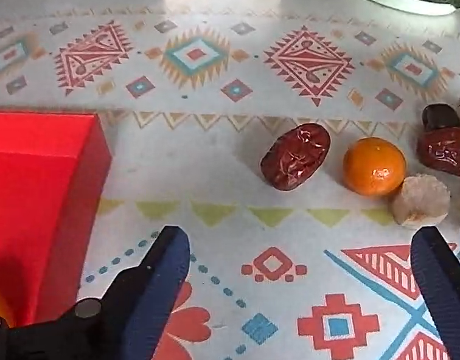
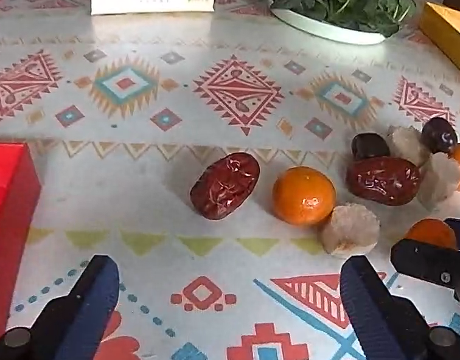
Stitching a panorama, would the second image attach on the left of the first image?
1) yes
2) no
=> 2
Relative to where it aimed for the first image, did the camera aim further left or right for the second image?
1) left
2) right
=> 2
